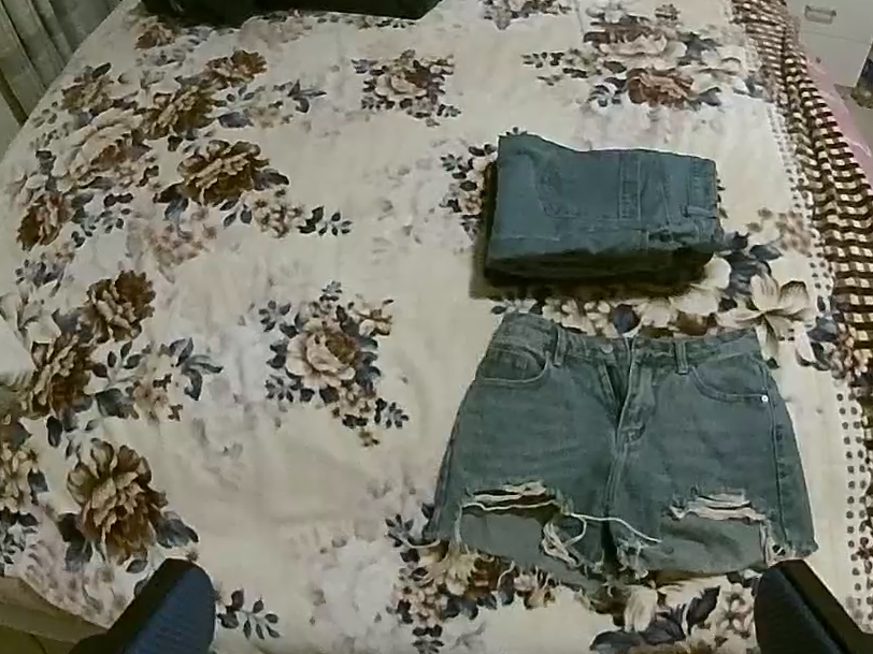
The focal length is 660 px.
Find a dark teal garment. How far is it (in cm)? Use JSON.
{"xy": [573, 215], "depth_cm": 79.9}
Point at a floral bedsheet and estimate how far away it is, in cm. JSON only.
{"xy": [227, 230], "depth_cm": 91.9}
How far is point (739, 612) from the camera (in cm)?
65.9
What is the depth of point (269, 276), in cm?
87.1
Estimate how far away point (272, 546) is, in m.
0.708
